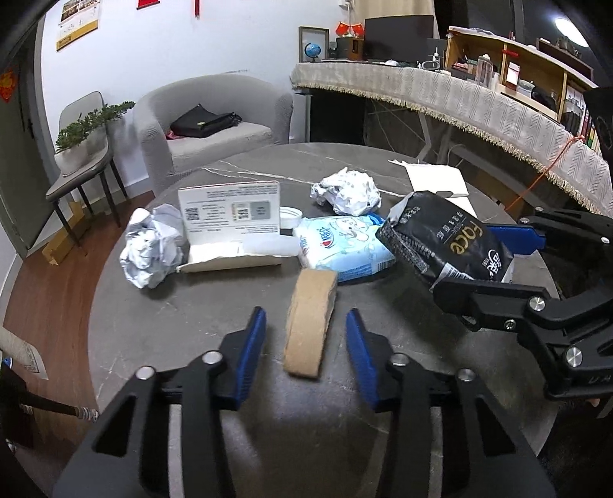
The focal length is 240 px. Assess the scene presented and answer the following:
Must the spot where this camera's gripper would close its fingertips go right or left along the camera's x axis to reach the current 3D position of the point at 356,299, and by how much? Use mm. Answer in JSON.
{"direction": "right", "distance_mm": 34}

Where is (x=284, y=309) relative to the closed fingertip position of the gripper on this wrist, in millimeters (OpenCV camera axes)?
(-13, 0, 16)

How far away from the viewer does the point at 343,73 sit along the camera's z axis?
0.969 m

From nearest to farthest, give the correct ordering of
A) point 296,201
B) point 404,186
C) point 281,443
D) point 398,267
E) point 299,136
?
point 281,443, point 398,267, point 296,201, point 404,186, point 299,136

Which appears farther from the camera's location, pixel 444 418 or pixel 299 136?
pixel 299 136

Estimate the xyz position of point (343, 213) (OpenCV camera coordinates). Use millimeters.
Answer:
(32, -33, 191)

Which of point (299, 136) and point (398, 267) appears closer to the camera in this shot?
point (398, 267)

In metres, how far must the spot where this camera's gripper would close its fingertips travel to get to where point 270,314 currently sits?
0.025

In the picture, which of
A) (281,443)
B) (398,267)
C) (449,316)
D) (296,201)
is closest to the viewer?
(281,443)

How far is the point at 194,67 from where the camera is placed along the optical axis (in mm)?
977

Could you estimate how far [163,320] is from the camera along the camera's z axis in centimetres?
13.4

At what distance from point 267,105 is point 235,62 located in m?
0.604

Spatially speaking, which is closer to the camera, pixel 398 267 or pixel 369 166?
pixel 398 267

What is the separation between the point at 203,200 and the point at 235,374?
12.5 cm

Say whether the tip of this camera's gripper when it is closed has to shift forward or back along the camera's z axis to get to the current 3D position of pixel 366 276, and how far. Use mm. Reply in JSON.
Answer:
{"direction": "forward", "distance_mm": 35}

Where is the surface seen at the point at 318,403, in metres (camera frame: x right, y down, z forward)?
(0.007, 0.077, 0.104)

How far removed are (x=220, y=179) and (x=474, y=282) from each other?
282mm

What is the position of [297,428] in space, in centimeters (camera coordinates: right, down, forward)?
(-0.4, 8.7, 9.4)

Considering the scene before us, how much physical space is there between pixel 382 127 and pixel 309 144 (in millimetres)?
1366

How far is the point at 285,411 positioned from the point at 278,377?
20mm

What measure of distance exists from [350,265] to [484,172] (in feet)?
3.625

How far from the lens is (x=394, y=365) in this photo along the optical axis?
7.1cm

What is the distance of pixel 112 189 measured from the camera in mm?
1153

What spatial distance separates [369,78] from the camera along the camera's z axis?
850 mm

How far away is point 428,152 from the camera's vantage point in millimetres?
1043

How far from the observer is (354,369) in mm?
117

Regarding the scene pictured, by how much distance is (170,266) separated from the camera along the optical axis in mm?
152
